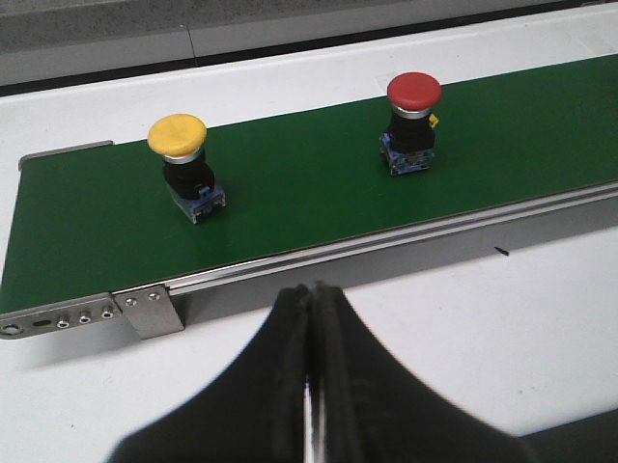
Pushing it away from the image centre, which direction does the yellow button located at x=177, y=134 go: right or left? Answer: left
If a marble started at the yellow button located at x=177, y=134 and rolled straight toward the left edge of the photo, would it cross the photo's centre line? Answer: no
